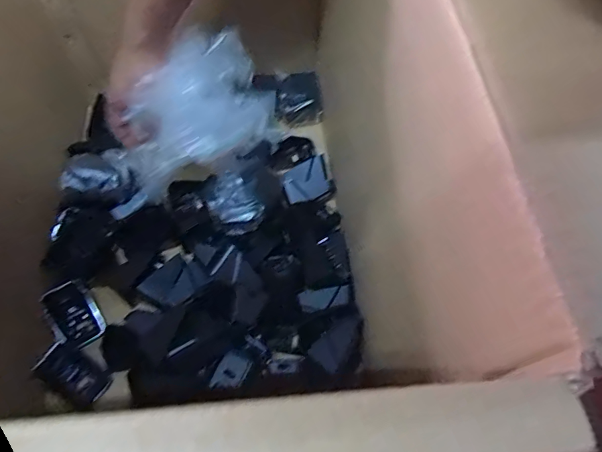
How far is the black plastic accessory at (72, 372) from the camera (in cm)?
49.9
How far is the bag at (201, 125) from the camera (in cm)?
55.2
